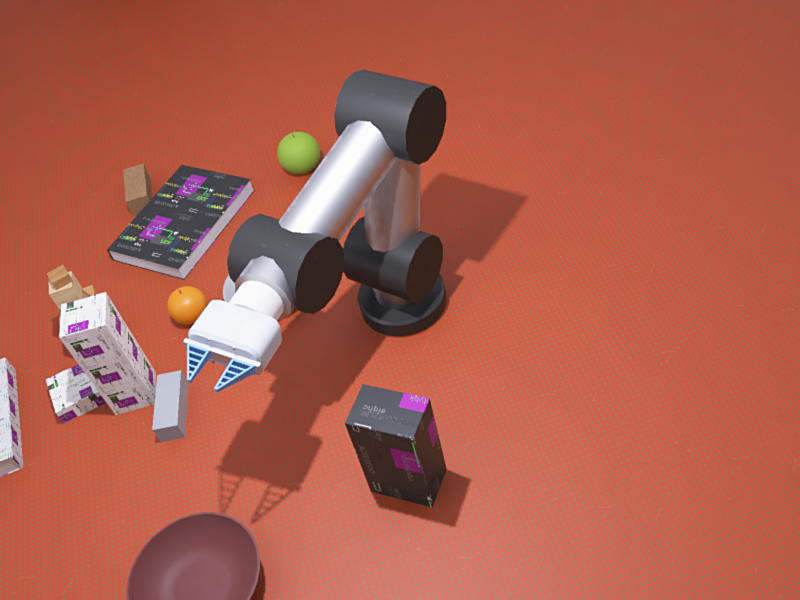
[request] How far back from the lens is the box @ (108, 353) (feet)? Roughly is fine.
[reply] 4
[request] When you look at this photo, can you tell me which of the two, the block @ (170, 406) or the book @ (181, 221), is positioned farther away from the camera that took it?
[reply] book
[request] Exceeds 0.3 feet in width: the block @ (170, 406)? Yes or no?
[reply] no
